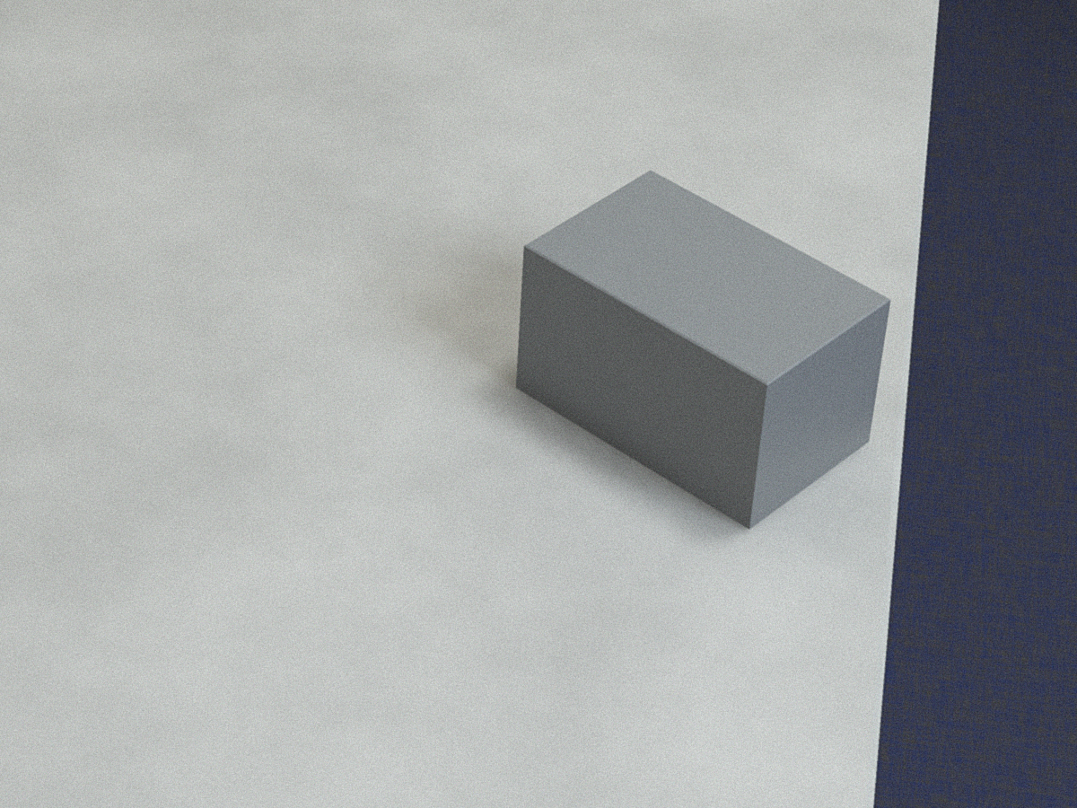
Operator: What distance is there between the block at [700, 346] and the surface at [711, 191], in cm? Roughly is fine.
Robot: about 15 cm
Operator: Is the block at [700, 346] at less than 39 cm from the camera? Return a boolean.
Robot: false
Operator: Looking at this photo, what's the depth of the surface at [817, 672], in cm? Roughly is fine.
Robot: about 74 cm
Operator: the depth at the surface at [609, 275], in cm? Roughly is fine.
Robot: about 79 cm
